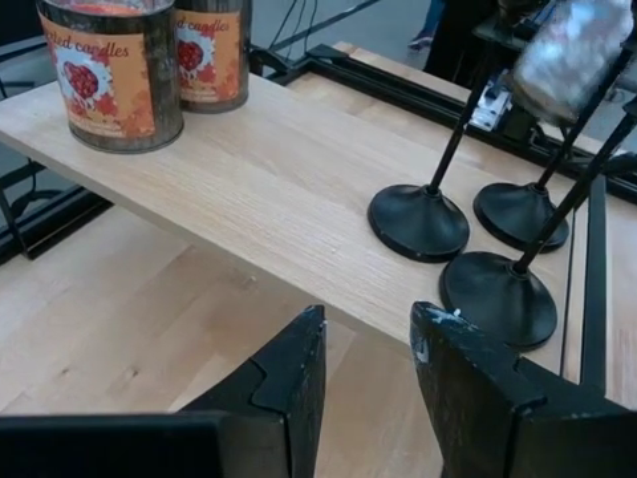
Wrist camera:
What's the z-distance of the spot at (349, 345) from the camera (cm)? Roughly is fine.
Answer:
38 cm
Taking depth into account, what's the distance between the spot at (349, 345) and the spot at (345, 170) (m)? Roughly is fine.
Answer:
0.16 m
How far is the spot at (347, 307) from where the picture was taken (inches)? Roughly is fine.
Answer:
9 in
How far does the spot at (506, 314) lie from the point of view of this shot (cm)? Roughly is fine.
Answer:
23 cm
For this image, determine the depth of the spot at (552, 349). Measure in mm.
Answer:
227 mm
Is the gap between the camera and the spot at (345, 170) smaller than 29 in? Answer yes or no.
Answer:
Yes
